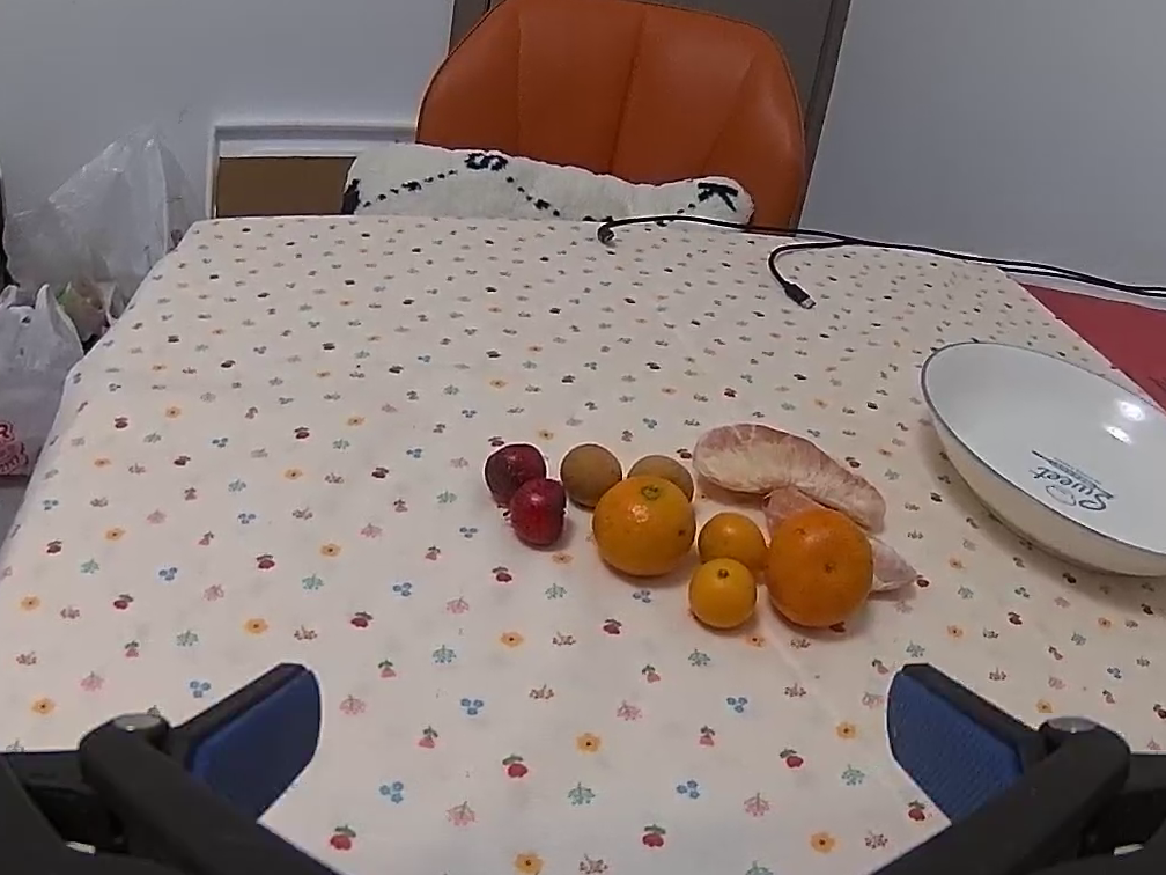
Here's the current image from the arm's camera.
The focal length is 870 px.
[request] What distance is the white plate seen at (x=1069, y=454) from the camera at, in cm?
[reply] 45.4 cm
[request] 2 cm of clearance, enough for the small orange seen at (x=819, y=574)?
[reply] no
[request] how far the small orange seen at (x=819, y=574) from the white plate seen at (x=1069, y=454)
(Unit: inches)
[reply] 10.0 in
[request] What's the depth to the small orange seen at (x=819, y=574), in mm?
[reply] 298 mm
